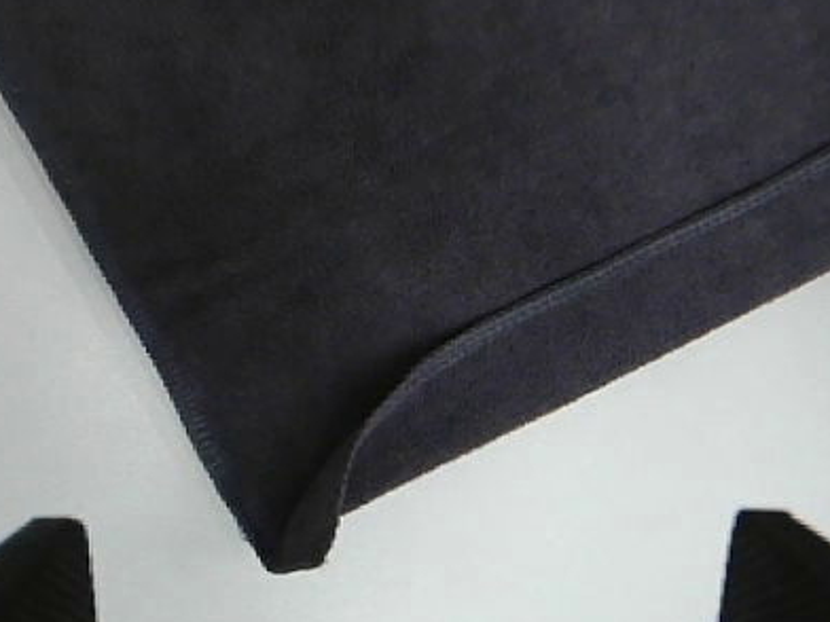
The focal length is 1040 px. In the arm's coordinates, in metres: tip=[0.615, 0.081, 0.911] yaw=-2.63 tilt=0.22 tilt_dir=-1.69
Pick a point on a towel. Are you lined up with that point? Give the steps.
Towel: at (536, 132)
Going straight down, the gripper lands at: (314, 310)
Offset right in the picture ~ 0.062 m
Offset up in the picture ~ 0.050 m
Picture right, in the arm's axes = (cos(yaw), sin(yaw)) = (cos(-2.63), sin(-2.63)) = (-0.872, -0.490)
Picture up, in the arm's axes = (-sin(yaw), cos(yaw)) = (0.490, -0.872)
Move = offset right * picture right + offset up * picture up = 0.062 * (-0.872, -0.490) + 0.050 * (0.490, -0.872) = (-0.030, -0.074) m
Target = tip + move = (0.615, 0.081) + (-0.030, -0.074) = (0.585, 0.007) m
Distance to move = sqrt((-0.030)**2 + (-0.074)**2) = 0.080 m
Lined up (within 0.02 m)? 0.080 >= 0.02, so no
